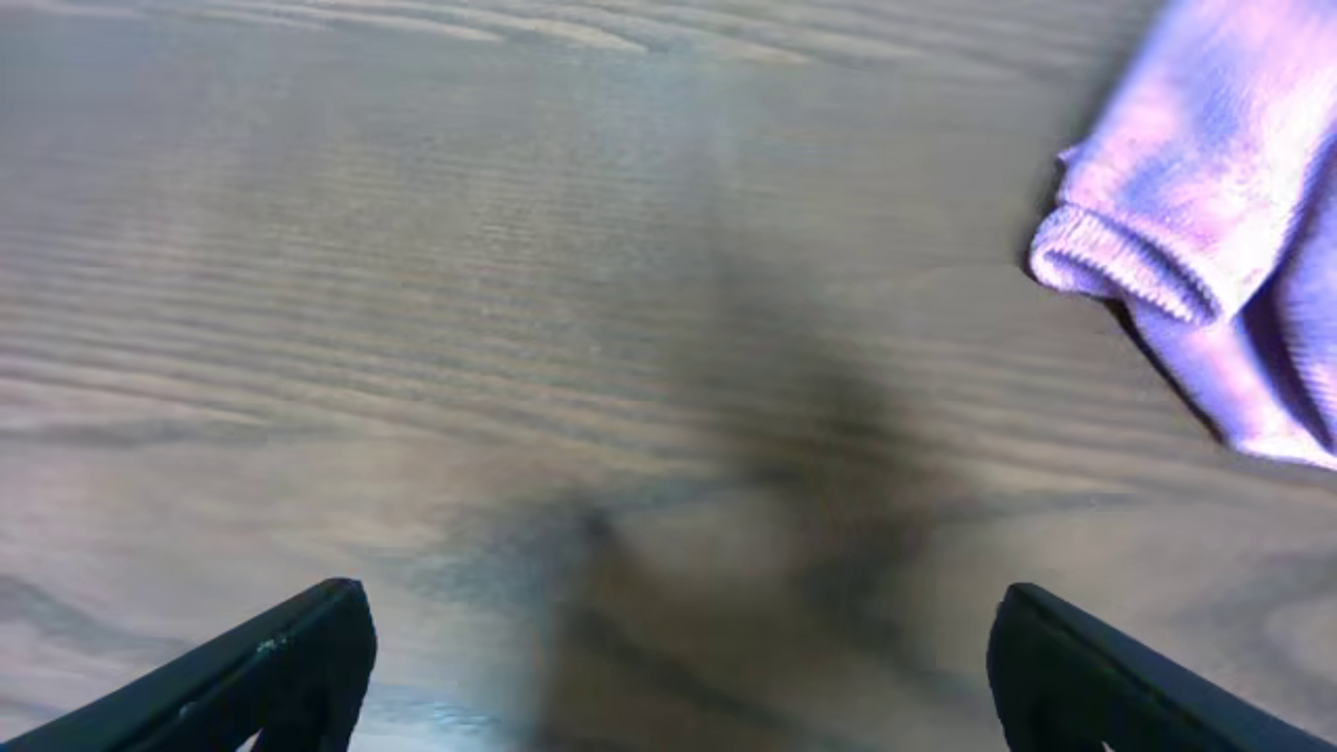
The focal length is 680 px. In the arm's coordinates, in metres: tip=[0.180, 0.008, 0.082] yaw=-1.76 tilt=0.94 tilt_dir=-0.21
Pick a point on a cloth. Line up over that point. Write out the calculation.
Cloth: at (1191, 226)
Going straight down, the gripper lands at: (659, 670)
Gap right in the image ≈ 0.160 m
Gap up in the image ≈ 0.123 m
Image right, in the arm's axes = (cos(yaw), sin(yaw)) = (cos(-1.76), sin(-1.76)) = (-0.188, -0.982)
Image up, in the arm's axes = (-sin(yaw), cos(yaw)) = (0.982, -0.188)
Move = gap right × image right + gap up × image up = 0.160 × (-0.188, -0.982) + 0.123 × (0.982, -0.188) = (0.091, -0.180) m
New position = tip + move = (0.180, 0.008) + (0.091, -0.180) = (0.271, -0.172) m
Distance to move = √(0.091² + (-0.180)²) = 0.202 m
Already lined up (within 0.02 m)? 0.202 ≥ 0.02, so no
